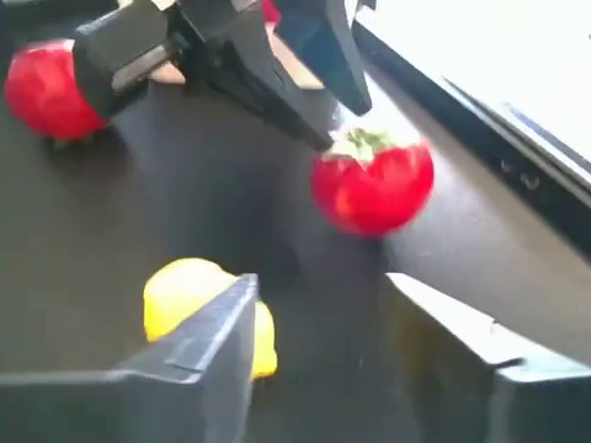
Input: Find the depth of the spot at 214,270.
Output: 20 centimeters.
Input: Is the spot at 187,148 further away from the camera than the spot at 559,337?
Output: Yes.
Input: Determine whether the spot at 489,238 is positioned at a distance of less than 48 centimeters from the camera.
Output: Yes.
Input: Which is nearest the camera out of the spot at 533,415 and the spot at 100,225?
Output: The spot at 533,415.
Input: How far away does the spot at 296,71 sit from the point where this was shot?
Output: 34 centimeters.
